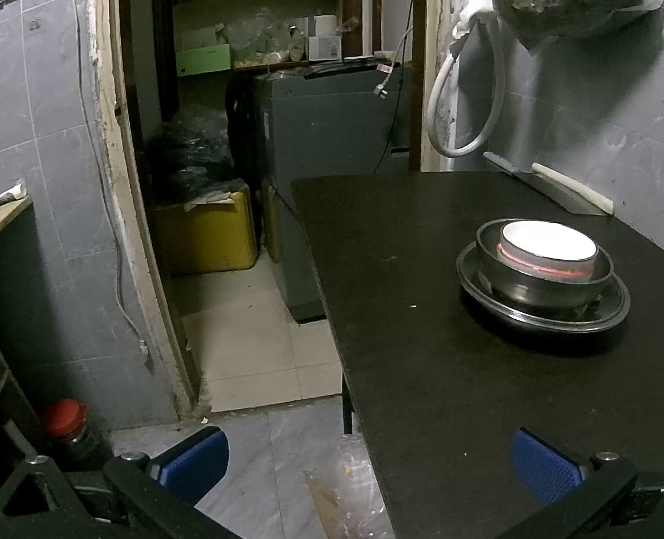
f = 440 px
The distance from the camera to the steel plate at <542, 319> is 30.8 cm.
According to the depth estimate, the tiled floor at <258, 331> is 160.7 cm from the camera.
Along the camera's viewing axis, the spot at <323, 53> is 193.8 cm out.
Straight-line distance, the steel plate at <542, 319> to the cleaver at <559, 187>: 48.7 cm.
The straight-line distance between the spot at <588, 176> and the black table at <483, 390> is 54.9 cm.
